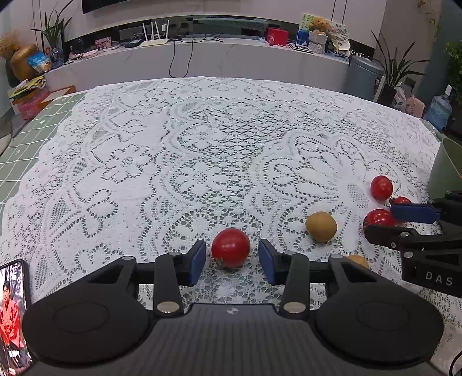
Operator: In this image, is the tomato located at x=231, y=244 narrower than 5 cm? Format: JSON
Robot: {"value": true}
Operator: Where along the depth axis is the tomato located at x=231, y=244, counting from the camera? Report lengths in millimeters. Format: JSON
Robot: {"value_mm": 152}
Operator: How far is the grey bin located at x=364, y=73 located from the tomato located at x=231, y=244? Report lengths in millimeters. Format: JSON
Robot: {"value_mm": 1503}
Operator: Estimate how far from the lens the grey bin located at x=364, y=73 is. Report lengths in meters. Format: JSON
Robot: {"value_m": 1.060}
